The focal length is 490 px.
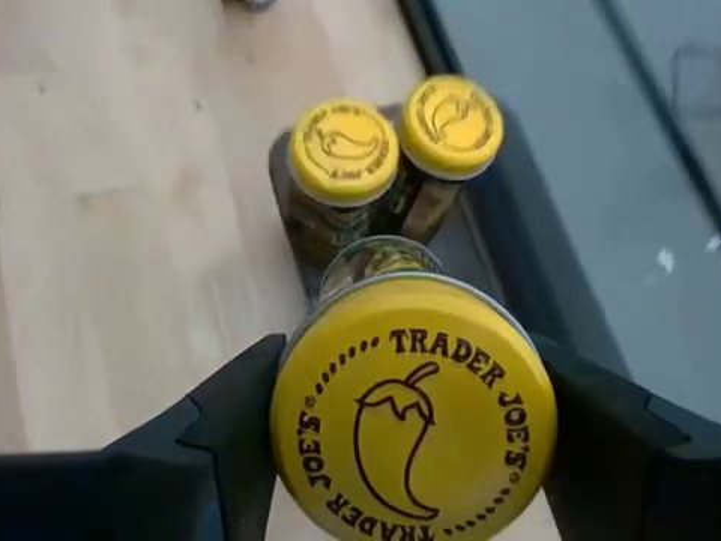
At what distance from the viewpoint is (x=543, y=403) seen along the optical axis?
8.0 cm

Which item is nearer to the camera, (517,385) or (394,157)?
(517,385)

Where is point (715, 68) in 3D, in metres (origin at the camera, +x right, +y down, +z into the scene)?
(1.030, -0.586, 1.413)

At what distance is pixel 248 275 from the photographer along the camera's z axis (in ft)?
0.996

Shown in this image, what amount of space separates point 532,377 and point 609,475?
0.018m

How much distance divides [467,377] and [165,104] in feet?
1.050

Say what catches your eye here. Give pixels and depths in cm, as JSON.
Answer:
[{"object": "yellow-lidded jar", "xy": [412, 409], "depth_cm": 7.9}]

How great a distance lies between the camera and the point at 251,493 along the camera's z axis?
0.277 ft

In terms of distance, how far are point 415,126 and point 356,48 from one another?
181 millimetres

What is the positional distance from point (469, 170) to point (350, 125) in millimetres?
57

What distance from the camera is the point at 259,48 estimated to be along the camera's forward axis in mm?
353

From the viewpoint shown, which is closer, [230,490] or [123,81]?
[230,490]

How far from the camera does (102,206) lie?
303 mm

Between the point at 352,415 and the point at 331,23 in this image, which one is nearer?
the point at 352,415

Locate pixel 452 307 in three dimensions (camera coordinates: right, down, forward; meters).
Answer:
(0.015, 0.006, 0.078)

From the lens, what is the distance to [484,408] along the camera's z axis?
0.259ft

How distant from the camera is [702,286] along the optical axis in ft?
3.373

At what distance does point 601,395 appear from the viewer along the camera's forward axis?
0.078 meters
